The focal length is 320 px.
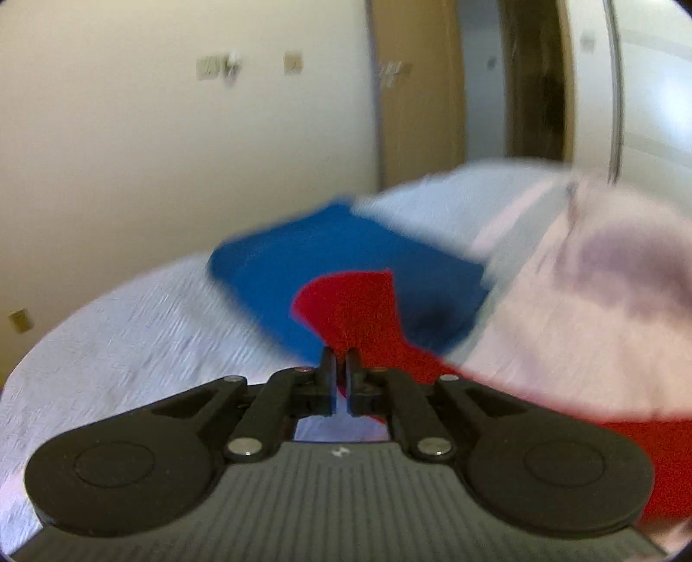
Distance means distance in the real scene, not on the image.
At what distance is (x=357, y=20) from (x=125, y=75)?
40.07 inches

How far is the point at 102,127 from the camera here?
29.99 inches

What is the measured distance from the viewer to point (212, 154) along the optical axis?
1064 millimetres

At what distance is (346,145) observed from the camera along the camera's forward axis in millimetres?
1441

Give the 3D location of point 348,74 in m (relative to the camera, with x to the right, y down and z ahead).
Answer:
(0.055, -0.928, 1.263)

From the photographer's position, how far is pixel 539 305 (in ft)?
0.925

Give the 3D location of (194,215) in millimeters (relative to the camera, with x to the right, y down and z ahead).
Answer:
(-525, -239, 1112)

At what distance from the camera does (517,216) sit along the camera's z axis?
424 mm

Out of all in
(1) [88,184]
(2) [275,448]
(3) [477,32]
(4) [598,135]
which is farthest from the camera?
(3) [477,32]

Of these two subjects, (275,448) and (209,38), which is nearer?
(275,448)

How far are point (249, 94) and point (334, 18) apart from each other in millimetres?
539

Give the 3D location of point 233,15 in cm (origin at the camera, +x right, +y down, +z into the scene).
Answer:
(-37.5, -96.8, 85.6)

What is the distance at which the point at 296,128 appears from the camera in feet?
4.093

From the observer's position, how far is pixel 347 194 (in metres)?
1.584

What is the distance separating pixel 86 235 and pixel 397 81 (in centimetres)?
149.3

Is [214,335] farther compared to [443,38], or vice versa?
[443,38]

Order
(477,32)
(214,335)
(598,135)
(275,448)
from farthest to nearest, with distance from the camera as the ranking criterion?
(477,32) → (598,135) → (214,335) → (275,448)

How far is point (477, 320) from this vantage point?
0.269 meters

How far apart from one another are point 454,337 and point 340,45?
1.421 meters

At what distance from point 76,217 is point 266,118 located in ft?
2.621

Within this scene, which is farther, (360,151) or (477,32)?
(477,32)

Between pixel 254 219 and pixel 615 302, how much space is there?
49.25 inches

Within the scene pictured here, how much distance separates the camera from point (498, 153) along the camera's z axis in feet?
7.175
